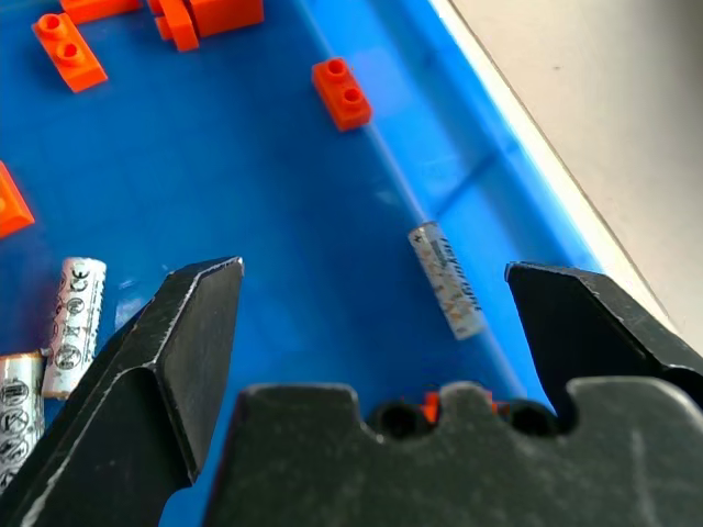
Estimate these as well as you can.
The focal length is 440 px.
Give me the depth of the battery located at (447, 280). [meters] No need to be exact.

~0.16m.

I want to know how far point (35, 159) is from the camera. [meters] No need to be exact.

~0.17m.

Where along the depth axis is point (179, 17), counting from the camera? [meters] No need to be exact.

~0.18m.

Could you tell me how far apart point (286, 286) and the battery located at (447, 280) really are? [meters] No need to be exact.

~0.06m.

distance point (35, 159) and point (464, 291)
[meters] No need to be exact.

~0.17m.

